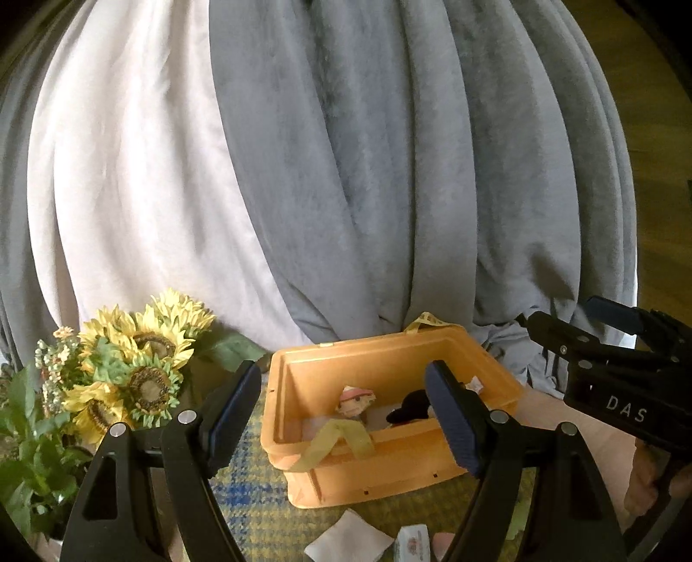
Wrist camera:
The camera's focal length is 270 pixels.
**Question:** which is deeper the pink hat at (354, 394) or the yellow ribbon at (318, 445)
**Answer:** pink hat

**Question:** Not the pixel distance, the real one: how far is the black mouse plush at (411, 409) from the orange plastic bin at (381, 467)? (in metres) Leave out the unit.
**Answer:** 0.098

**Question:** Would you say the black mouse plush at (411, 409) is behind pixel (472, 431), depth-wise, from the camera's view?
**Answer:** Yes.

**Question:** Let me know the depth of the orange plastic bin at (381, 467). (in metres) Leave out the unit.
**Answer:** 0.252

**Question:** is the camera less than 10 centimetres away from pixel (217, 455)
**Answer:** Yes.

